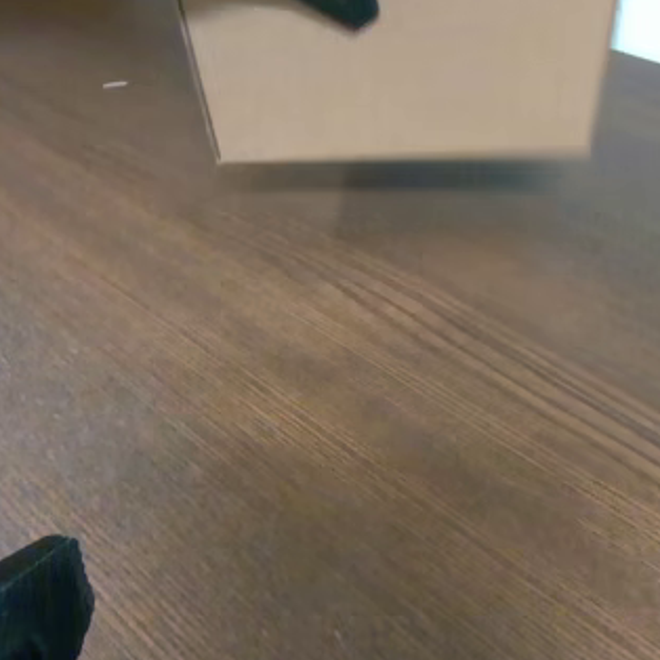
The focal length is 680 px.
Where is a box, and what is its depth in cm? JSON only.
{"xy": [461, 80], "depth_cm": 31.6}
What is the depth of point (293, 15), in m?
0.29
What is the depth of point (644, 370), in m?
0.32
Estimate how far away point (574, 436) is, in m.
0.29
